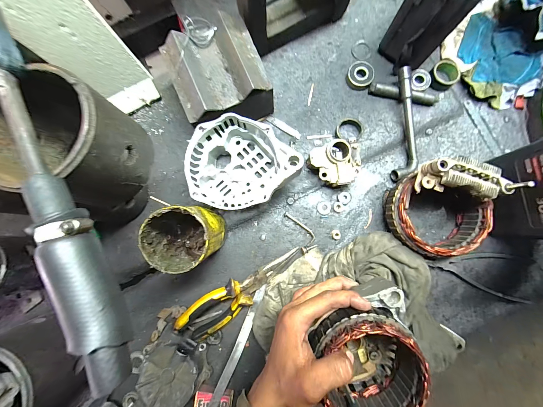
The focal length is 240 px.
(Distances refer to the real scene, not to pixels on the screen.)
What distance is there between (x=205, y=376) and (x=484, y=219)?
1.405 ft

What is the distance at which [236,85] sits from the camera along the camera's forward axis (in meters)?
0.312

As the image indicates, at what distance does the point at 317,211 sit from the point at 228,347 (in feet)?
0.828

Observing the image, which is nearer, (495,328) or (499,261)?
(499,261)

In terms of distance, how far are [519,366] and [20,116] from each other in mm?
1760

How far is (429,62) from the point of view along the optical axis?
0.391 m

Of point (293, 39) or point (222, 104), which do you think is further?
point (293, 39)

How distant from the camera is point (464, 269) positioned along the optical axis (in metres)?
0.347

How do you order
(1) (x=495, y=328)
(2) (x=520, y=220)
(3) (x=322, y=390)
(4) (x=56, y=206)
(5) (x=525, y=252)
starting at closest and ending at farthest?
(4) (x=56, y=206) → (3) (x=322, y=390) → (2) (x=520, y=220) → (5) (x=525, y=252) → (1) (x=495, y=328)

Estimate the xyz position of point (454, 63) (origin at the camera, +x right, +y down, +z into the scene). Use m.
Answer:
(0.279, -0.213, 0.365)

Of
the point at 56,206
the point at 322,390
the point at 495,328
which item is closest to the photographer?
the point at 56,206

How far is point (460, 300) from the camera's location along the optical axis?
344 mm

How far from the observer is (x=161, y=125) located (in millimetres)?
393

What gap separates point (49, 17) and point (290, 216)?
0.481 meters

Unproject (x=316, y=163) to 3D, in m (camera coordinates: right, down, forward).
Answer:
(0.065, -0.057, 0.341)

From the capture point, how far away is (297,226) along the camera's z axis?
1.211 ft

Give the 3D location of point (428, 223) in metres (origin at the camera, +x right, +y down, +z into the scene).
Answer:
(0.234, 0.030, 0.359)

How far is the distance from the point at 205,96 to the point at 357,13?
11.91 inches

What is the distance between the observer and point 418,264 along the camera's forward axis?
313 millimetres

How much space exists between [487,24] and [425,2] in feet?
0.622

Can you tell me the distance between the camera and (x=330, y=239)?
364mm

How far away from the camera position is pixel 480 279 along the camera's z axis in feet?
1.125

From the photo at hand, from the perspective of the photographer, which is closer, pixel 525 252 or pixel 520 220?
pixel 520 220
